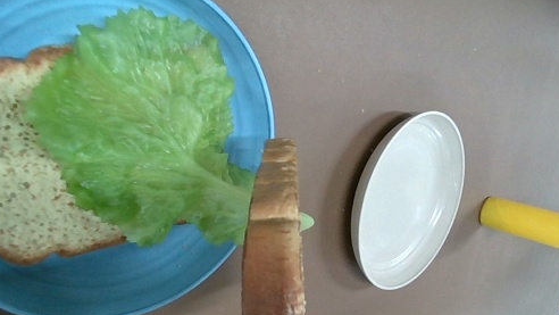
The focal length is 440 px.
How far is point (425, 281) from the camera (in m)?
0.61
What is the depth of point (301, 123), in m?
0.37
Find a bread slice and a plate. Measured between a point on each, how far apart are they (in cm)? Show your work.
Bread slice: pixel (13, 201), depth ≈ 21.2 cm
Plate: pixel (407, 200), depth ≈ 50.7 cm
Difference in the image plane ≈ 26.1 cm
Depth difference = 50.7 - 21.2 = 29.5 cm
Total distance = √(difference in the image plane² + depth difference²) = √(26.1² + 29.5²) = 39.4 cm
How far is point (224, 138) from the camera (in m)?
0.28
